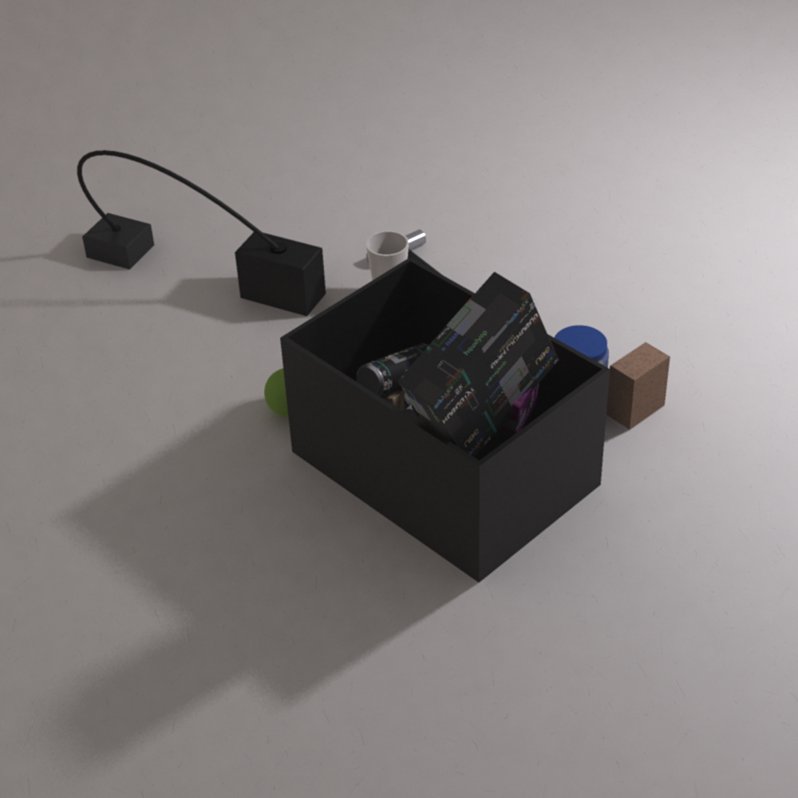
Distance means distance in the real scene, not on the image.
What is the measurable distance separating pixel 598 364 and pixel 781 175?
0.922 meters

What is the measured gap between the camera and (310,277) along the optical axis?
247.4 cm

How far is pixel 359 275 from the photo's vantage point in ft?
8.494

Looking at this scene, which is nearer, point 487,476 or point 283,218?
point 487,476

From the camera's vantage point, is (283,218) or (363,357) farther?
(283,218)

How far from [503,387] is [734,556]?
412 mm

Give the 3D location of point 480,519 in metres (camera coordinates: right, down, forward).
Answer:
(0.107, 0.158, 1.977)

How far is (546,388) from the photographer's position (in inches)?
84.96

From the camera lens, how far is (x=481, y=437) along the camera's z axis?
1999mm

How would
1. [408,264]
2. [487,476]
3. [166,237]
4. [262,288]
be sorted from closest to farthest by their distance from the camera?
[487,476]
[408,264]
[262,288]
[166,237]

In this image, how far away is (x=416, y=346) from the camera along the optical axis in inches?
88.37

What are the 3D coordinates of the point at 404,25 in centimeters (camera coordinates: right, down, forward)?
(1.1, -80.7, 326.4)

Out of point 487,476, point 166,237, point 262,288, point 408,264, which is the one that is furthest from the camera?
point 166,237

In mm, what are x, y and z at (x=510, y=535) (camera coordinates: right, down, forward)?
(152, 185, 2058)

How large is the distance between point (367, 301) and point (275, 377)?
0.193 meters

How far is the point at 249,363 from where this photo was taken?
2.422m

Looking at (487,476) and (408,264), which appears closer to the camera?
(487,476)

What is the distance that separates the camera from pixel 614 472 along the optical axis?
7.249ft

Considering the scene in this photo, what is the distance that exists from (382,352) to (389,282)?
0.124m

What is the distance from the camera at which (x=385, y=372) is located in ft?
7.103

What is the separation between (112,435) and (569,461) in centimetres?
70.7

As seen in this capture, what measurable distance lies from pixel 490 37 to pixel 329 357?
1262mm

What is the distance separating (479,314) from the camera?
1.910 m
